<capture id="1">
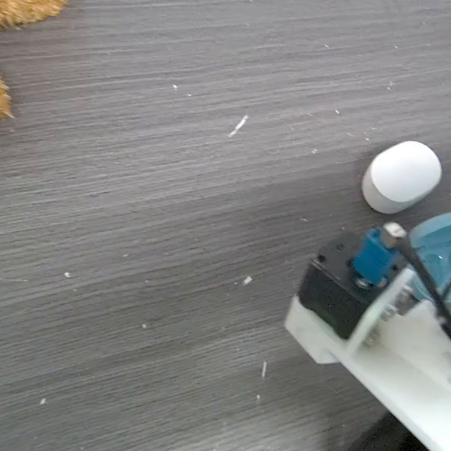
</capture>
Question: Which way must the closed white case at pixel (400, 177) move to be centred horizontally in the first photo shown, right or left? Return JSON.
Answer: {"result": "left"}

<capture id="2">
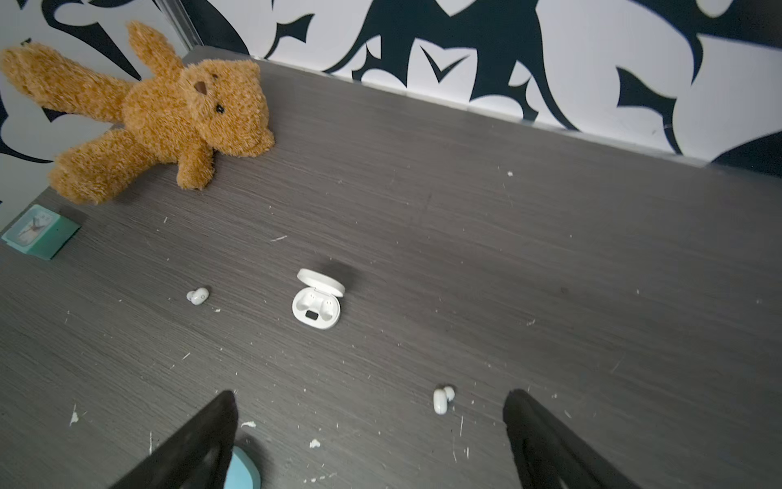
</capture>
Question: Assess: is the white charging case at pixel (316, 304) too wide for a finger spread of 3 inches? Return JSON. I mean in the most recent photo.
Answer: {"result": false}

